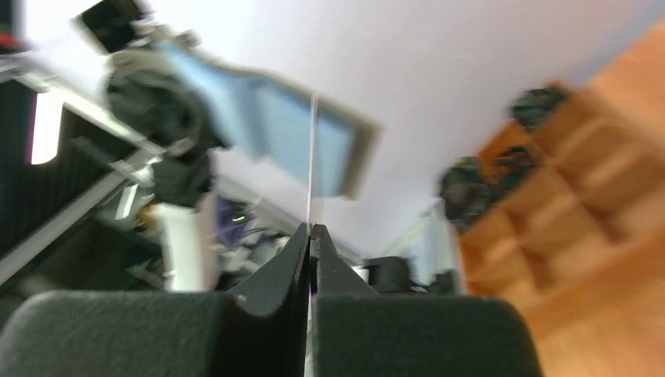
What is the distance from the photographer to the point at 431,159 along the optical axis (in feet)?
2.40

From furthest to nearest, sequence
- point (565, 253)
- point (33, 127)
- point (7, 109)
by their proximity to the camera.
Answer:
1. point (33, 127)
2. point (7, 109)
3. point (565, 253)

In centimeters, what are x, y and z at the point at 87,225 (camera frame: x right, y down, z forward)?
(-295.7, 44.3, 427.0)

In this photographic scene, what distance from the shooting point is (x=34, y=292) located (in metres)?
3.51

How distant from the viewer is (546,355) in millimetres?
385

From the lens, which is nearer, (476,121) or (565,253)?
(565,253)

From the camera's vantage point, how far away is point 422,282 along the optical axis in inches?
26.19

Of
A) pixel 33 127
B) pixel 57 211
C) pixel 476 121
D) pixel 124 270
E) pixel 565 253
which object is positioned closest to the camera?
pixel 565 253

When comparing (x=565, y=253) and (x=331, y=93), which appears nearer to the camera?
(x=565, y=253)

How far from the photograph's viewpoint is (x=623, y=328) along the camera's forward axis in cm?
33.5

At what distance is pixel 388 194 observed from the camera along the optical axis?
2.628 feet

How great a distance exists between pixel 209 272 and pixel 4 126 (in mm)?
3141

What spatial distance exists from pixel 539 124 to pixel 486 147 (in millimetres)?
119

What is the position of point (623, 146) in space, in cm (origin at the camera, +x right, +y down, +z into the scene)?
(35.2, -5.1, 43.4)

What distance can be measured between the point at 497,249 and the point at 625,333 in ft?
0.69

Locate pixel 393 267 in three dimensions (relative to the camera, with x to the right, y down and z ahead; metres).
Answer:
(0.086, 0.109, 0.504)

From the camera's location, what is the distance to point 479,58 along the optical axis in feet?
1.98

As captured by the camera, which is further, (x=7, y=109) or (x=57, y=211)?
(x=57, y=211)

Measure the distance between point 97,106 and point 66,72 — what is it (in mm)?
89

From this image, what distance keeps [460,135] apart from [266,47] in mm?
403

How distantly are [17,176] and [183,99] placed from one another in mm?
3773

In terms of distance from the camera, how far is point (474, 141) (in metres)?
0.69

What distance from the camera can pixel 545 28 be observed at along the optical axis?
55.9cm
